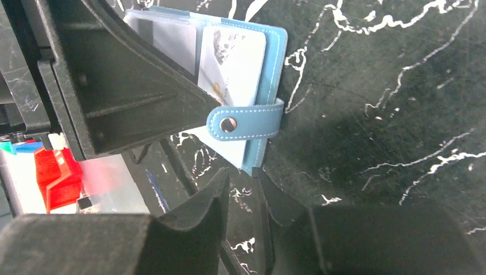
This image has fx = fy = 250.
The axial distance from the jaws to the card holder at (247, 124) is 2 centimetres.
The distance from the camera to the wallet at (228, 50) is 16 centimetres.
